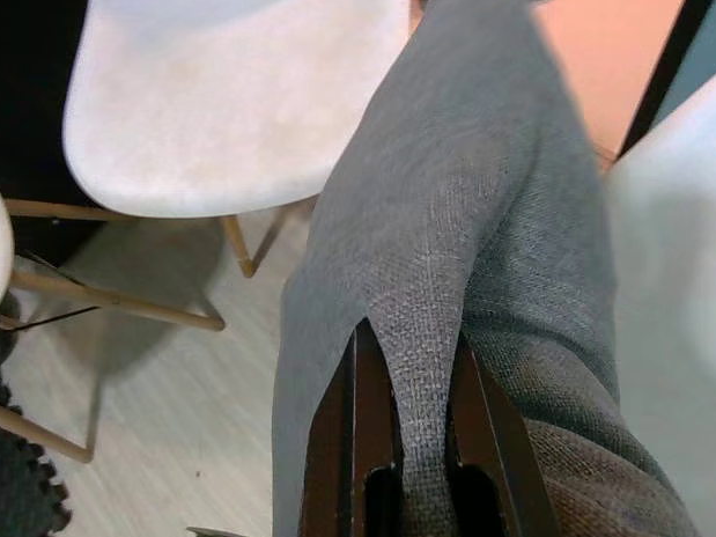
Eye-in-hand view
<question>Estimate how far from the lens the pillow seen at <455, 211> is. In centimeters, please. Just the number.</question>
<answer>10.4</answer>
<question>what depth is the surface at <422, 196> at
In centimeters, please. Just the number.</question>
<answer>11.0</answer>
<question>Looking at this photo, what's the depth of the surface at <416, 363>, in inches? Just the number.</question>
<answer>3.0</answer>
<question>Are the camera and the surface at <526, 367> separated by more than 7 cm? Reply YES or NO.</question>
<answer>YES</answer>
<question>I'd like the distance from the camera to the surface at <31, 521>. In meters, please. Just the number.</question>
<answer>0.856</answer>
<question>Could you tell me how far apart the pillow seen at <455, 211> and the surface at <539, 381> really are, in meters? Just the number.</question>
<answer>0.044</answer>
